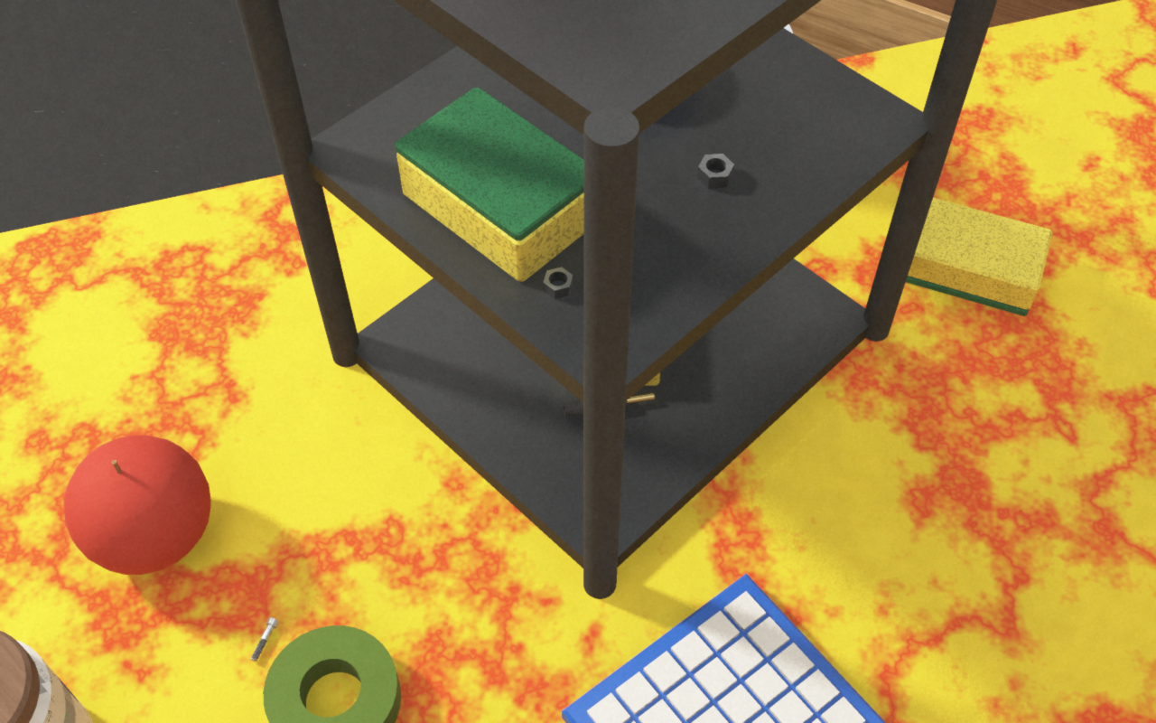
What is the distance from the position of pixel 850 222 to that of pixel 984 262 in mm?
101

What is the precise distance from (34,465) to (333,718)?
0.854 ft

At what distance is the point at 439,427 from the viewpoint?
0.770 m

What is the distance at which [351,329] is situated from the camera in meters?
0.788

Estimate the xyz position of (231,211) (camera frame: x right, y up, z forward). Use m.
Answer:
(-0.242, 0.105, 0.891)

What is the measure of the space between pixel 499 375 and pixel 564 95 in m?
0.363

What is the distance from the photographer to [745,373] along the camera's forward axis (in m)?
0.793

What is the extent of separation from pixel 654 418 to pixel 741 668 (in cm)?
16.5

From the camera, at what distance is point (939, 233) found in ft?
2.746

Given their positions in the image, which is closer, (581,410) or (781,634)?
(781,634)

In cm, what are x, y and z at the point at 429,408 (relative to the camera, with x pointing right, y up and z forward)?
(-9.1, -2.8, 77.8)

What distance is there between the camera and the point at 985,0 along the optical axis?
1.979ft

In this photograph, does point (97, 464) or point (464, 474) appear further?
point (464, 474)

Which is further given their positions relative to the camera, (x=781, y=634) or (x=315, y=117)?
(x=315, y=117)

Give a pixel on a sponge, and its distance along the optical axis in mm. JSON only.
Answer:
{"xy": [980, 257], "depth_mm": 825}

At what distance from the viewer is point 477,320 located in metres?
0.817

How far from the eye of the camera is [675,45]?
18.11 inches

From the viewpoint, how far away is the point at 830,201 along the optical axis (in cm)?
64.6
